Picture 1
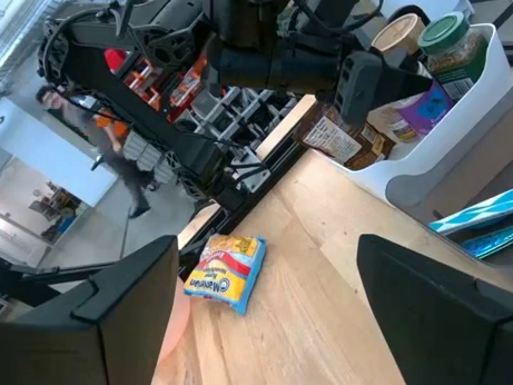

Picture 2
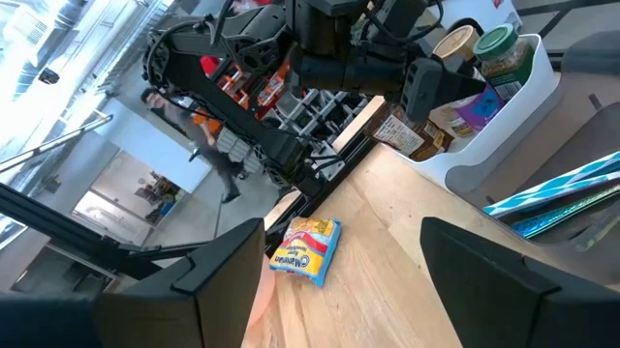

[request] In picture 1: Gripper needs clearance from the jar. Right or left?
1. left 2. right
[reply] 1
